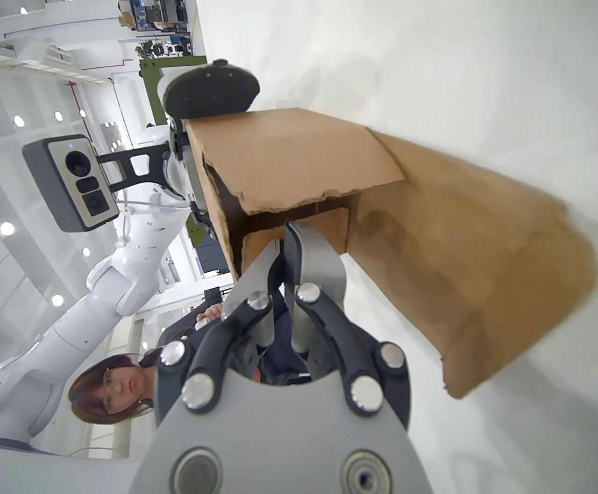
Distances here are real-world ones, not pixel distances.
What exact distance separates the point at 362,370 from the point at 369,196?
0.271 ft

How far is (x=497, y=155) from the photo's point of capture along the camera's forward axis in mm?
59

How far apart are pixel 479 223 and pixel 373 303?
3.45 inches

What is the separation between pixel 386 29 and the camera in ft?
0.26

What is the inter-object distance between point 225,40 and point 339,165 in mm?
319

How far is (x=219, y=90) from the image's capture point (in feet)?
0.41

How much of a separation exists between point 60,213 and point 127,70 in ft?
23.78

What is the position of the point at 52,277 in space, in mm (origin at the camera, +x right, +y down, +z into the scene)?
(-4456, 771, 3928)

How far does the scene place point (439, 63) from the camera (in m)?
0.07

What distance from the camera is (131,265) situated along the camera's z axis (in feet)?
1.29

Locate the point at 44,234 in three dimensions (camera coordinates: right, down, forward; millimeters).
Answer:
(-4685, -46, 3983)

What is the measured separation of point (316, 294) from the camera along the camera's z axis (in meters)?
0.08

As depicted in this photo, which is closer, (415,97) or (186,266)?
(415,97)

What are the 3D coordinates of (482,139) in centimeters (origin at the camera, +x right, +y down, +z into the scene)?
(5.7, -2.9, 6.2)

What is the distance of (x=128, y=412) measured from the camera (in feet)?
2.25

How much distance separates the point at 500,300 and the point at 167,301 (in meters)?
6.52

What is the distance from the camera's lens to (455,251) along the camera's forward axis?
0.08 m

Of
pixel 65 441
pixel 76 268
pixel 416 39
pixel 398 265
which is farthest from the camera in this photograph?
pixel 76 268

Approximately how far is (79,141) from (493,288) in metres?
0.25

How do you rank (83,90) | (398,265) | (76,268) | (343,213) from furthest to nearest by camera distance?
(83,90), (76,268), (343,213), (398,265)

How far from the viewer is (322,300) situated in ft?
0.26

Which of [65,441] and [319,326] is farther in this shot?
[65,441]

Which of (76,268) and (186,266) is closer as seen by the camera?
(76,268)
